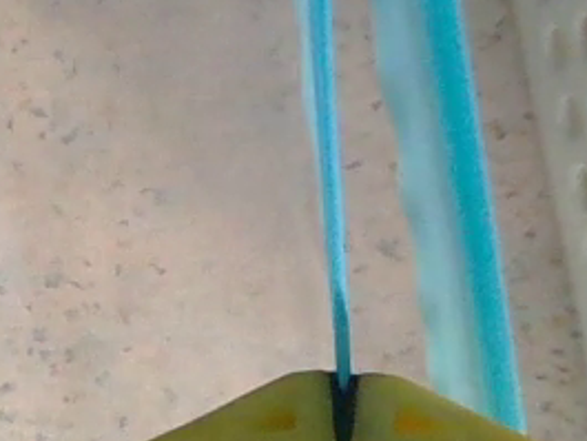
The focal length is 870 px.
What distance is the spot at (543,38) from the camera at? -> 17.6 centimetres from the camera.
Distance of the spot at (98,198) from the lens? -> Maybe 18.4 centimetres.
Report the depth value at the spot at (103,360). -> Maybe 18.6 centimetres.
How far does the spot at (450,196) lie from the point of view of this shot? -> Somewhere near 18.9 centimetres.
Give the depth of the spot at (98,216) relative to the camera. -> Maybe 18.4 centimetres.
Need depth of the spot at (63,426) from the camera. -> Around 18.6 centimetres.
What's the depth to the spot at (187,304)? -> Around 18.8 centimetres.
